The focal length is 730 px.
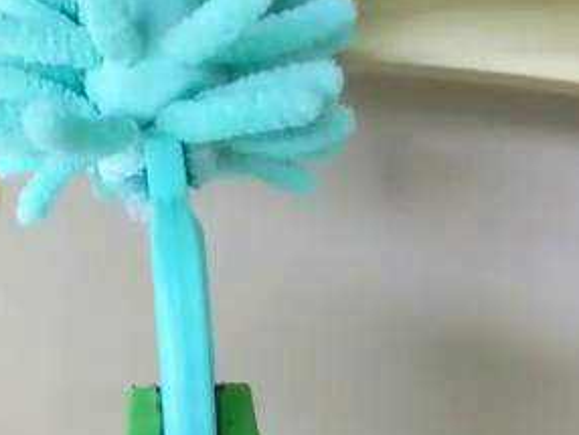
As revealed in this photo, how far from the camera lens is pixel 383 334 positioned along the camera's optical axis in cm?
34.0

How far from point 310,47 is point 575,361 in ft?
0.742

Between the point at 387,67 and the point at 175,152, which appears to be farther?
the point at 387,67

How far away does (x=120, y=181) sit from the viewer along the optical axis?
0.484 feet

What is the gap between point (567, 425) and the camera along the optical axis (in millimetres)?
310

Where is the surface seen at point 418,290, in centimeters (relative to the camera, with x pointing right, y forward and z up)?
(6.0, 33.5, -3.3)

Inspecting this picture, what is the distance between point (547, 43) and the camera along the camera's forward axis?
0.164 m

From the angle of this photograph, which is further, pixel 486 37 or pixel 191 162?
pixel 486 37

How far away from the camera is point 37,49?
0.460ft

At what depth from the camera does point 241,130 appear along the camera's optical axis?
14.3cm

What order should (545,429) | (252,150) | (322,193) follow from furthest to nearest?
(322,193)
(545,429)
(252,150)

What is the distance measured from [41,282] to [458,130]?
0.246 metres

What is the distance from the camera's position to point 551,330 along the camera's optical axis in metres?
0.314

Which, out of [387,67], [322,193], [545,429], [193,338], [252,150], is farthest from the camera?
[322,193]

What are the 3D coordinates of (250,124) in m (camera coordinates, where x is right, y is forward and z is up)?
(-0.007, 0.142, 0.018)

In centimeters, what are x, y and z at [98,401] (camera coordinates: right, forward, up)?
(-10.5, 38.8, -10.4)

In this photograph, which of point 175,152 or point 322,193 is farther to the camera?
point 322,193

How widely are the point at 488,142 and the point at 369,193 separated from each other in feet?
0.200

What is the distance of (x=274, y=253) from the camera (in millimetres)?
358

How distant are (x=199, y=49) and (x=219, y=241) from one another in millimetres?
236

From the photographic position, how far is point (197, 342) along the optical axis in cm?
13.2

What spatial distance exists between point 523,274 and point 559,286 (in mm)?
18

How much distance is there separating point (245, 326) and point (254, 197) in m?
0.065
